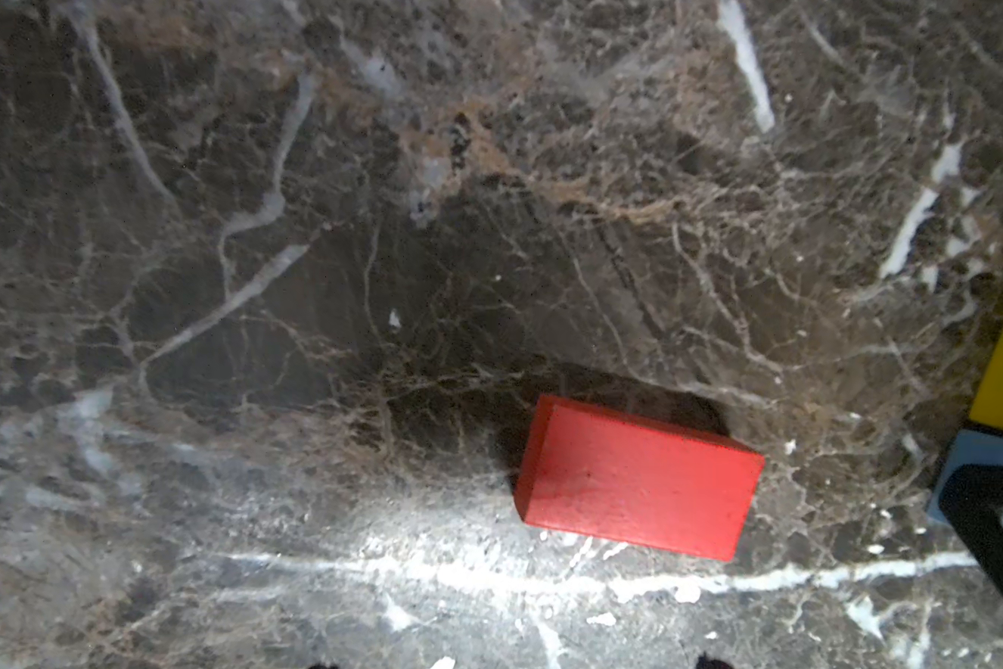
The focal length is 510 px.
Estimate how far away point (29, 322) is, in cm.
11.2
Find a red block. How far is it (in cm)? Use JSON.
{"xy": [630, 479], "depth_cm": 12.7}
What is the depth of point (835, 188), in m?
0.14
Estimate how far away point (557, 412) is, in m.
0.12
